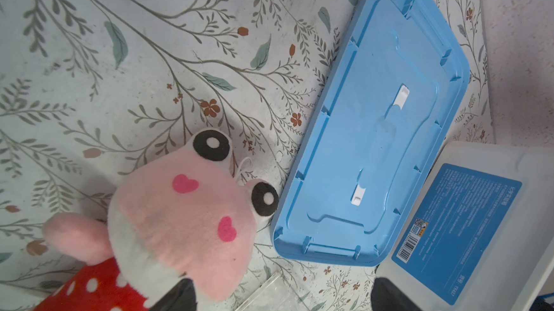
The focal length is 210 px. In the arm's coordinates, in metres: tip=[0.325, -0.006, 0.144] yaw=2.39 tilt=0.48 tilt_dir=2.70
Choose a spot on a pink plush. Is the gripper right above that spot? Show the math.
Pink plush: pixel (185, 218)
Where the gripper would land: (241, 217)
Error right in the image ≈ -0.036 m
Error up in the image ≈ 0.010 m
Image right, in the arm's axes = (cos(yaw), sin(yaw)) = (cos(2.39), sin(2.39)) = (-0.731, 0.683)
Image up, in the arm's axes = (-sin(yaw), cos(yaw)) = (-0.683, -0.731)
Move = error right · image right + error up · image up = -0.036 · (-0.731, 0.683) + 0.010 · (-0.683, -0.731) = (0.019, -0.032) m
Goal = tip + move = (0.325, -0.006) + (0.019, -0.032) = (0.344, -0.038) m
Length of the move = √(0.019² + (-0.032)²) = 0.037 m
Lined up (within 0.02 m)? 0.037 ≥ 0.02, so no
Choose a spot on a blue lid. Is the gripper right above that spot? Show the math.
Blue lid: pixel (392, 96)
Where the gripper would land: (241, 217)
Error right in the image ≈ 0.229 m
Error up in the image ≈ 0.076 m
Image right, in the arm's axes = (cos(yaw), sin(yaw)) = (cos(2.39), sin(2.39)) = (-0.731, 0.683)
Image up, in the arm's axes = (-sin(yaw), cos(yaw)) = (-0.683, -0.731)
Move = error right · image right + error up · image up = 0.229 · (-0.731, 0.683) + 0.076 · (-0.683, -0.731) = (-0.219, 0.101) m
Goal = tip + move = (0.325, -0.006) + (-0.219, 0.101) = (0.106, 0.095) m
Length of the move = √((-0.219)² + 0.101²) = 0.241 m
Lined up (within 0.02 m)? 0.241 ≥ 0.02, so no
